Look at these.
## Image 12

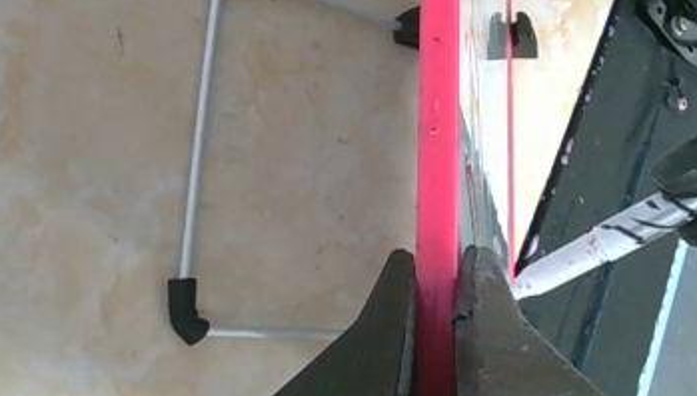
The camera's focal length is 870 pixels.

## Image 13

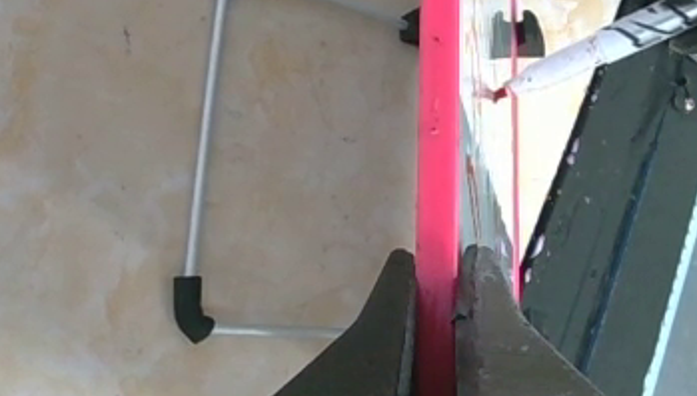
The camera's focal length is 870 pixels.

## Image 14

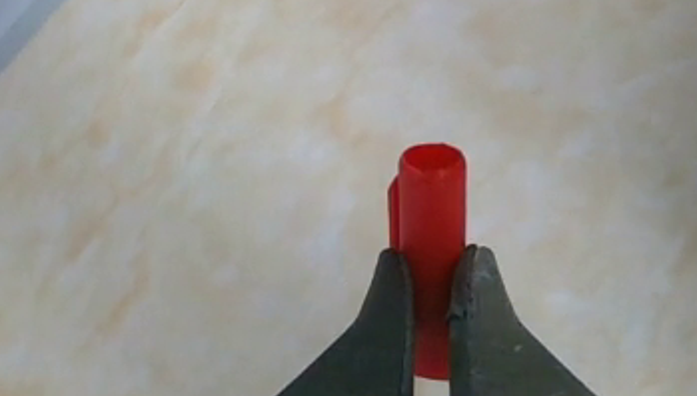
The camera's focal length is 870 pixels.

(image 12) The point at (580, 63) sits 50.6cm from the camera.
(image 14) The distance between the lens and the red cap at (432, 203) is 13.6cm.
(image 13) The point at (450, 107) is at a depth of 13.3cm.
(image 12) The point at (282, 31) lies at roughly 37.7cm from the camera.
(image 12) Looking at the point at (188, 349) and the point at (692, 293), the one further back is the point at (692, 293).
